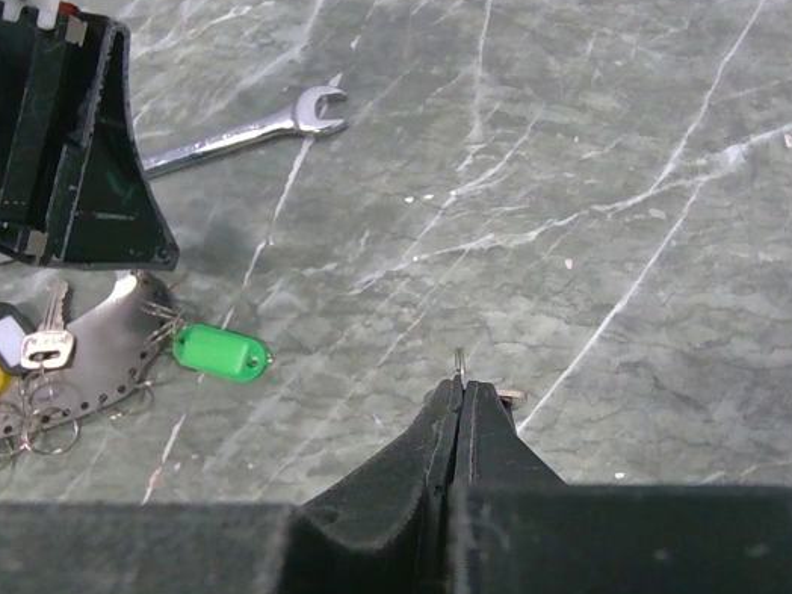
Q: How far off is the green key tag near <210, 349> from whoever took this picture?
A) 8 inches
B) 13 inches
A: B) 13 inches
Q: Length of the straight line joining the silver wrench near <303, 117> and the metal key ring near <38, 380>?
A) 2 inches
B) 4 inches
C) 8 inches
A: C) 8 inches
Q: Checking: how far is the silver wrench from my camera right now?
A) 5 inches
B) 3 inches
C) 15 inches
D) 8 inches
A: C) 15 inches
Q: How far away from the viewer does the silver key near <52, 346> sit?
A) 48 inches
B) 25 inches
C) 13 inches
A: C) 13 inches
